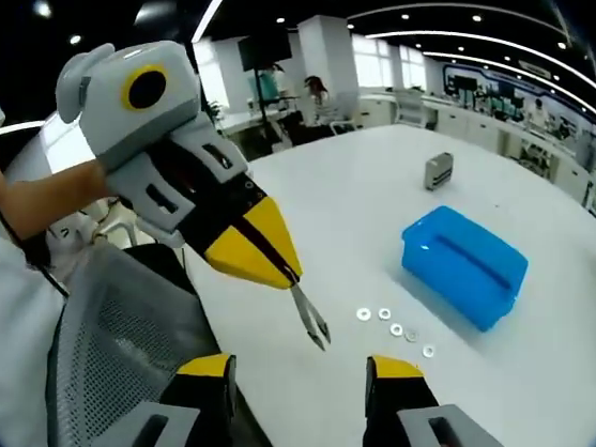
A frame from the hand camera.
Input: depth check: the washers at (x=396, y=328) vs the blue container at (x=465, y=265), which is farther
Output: The blue container
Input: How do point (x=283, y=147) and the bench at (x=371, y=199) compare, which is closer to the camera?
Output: The bench at (x=371, y=199)
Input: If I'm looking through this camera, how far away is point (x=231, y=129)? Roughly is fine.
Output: 193 centimeters
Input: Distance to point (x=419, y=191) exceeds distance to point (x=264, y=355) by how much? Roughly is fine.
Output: 23 centimeters
